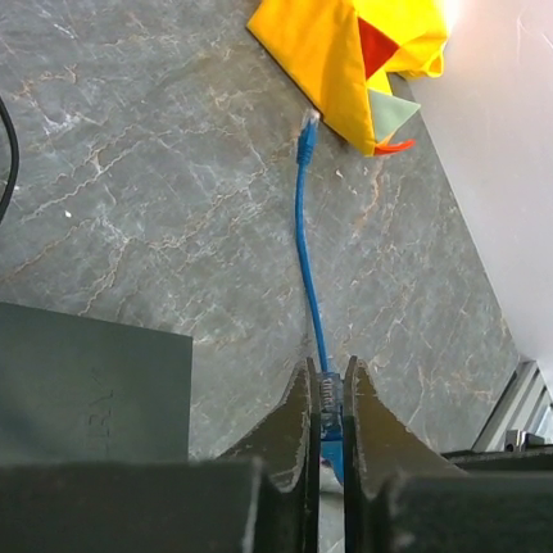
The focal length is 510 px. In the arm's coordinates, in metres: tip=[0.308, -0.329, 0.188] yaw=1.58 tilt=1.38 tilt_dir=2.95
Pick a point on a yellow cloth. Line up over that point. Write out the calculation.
Yellow cloth: pixel (334, 53)
Going straight down, the gripper lands at: (112, 434)
Gap right in the picture ≈ 0.108 m
Gap up in the picture ≈ 0.321 m
Picture right, in the arm's axes = (cos(yaw), sin(yaw)) = (cos(1.58), sin(1.58)) = (-0.009, 1.000)
Picture up, in the arm's axes = (-sin(yaw), cos(yaw)) = (-1.000, -0.009)
Move = gap right · picture right + gap up · picture up = 0.108 · (-0.009, 1.000) + 0.321 · (-1.000, -0.009) = (-0.322, 0.105) m
New position = tip + move = (0.308, -0.329) + (-0.322, 0.105) = (-0.014, -0.224) m
Length of the move = √((-0.322)² + 0.105²) = 0.339 m
Lined up already (within 0.02 m)? 0.339 ≥ 0.02, so no
